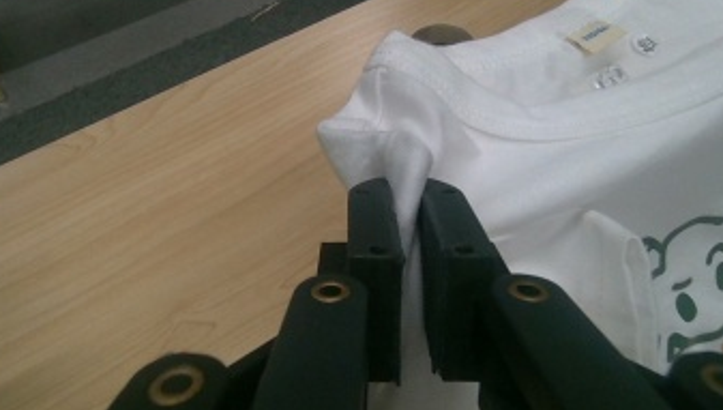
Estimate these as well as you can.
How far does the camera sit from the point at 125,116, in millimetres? 328 millimetres.
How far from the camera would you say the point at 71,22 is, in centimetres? 143.1 centimetres.
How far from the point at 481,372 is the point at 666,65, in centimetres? 11.7 centimetres.
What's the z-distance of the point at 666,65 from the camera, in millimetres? 140 millimetres.
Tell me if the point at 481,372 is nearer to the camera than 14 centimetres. Yes.
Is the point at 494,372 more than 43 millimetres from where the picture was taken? Yes.
